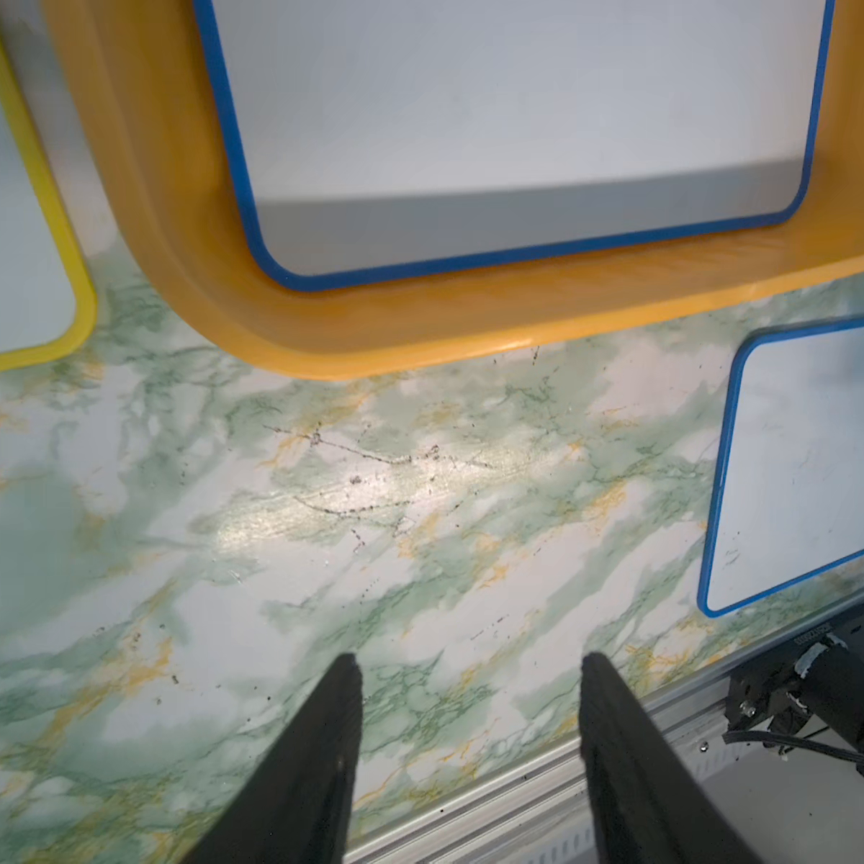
Prompt: Please find the distance between the blue-framed whiteboard near (460, 133) and the gripper's fingertips. Give it in centimetres.
Response: 18.5 cm

Prompt: Approach-axis distance from fingertips to the blue strip near (397, 271), please. Give it in centimetres.
Response: 14.4 cm

Prompt: Gripper needs to go left or right to reach the blue strip near (397, 271)?
Response: left

